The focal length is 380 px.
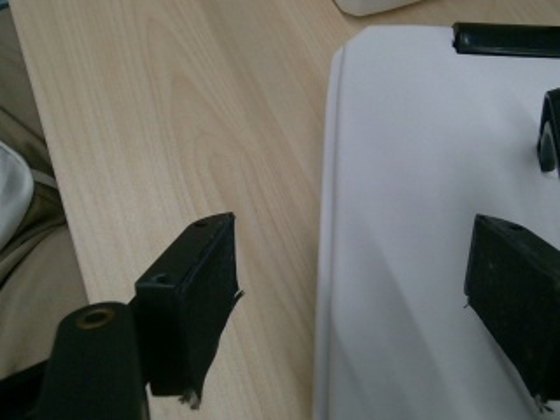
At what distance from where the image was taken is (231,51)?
21.0 centimetres

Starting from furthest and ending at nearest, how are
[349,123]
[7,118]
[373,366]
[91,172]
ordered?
[7,118] > [91,172] > [349,123] > [373,366]

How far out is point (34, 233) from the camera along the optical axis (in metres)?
0.288

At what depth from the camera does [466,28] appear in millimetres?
167

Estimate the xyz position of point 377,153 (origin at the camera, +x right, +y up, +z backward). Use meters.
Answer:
(0.040, 0.023, -0.152)

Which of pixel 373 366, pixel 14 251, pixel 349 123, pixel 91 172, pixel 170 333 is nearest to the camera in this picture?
pixel 170 333

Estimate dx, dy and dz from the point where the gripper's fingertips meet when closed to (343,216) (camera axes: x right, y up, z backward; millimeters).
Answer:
(6, 4, -34)

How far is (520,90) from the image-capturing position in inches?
6.18

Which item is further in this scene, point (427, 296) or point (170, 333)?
point (427, 296)

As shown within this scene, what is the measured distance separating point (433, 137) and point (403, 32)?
0.185 ft

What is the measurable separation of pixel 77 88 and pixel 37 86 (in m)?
0.022

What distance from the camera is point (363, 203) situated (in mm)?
146

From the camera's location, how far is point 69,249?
272 mm

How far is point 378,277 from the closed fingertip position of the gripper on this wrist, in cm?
3.5

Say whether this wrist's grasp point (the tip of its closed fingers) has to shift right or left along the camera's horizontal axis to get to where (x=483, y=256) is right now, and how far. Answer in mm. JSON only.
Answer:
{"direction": "right", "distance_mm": 30}

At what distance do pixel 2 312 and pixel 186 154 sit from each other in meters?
0.167

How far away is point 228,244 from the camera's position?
95 millimetres

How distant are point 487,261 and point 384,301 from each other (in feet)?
0.172

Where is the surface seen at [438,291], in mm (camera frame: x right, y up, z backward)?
(57, -29, -132)

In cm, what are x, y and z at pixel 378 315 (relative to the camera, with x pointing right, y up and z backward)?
(3.5, -3.7, -13.2)

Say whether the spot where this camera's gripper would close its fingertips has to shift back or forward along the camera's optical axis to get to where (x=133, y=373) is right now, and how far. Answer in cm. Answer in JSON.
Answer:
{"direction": "back", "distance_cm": 5.5}

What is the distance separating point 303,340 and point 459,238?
74 mm

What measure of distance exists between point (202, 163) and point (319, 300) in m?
0.088

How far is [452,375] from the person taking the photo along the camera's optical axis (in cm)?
12.3

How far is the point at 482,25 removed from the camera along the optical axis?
0.167 m

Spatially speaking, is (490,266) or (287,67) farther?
(287,67)

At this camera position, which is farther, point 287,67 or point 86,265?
point 287,67
